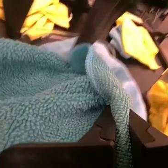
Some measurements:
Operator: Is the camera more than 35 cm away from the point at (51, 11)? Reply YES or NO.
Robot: YES
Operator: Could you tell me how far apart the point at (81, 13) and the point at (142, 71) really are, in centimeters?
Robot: 31.2
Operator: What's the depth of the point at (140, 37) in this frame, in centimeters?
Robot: 54.0
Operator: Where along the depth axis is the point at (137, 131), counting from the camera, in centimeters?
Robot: 6.5
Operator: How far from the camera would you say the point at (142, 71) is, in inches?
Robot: 20.0
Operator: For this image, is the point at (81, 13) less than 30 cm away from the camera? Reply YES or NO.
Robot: NO
